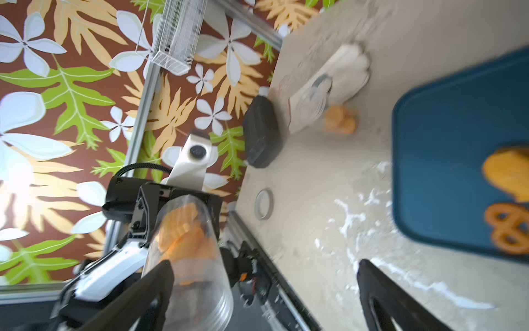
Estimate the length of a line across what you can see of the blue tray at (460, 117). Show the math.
Actual size ≈ 21.9 cm
Edge pixels: (460, 72), (460, 249)
Apparent size = 249 - 72 = 177 px
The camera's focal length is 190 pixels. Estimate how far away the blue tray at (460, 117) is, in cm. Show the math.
Depth = focal length * actual size / apparent size = 190 * 21.9 / 177 = 23.5 cm
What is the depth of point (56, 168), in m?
0.544
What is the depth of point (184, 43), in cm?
50.8
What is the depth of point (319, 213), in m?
0.418
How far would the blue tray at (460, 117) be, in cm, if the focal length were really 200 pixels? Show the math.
Depth = focal length * actual size / apparent size = 200 * 21.9 / 177 = 24.7 cm
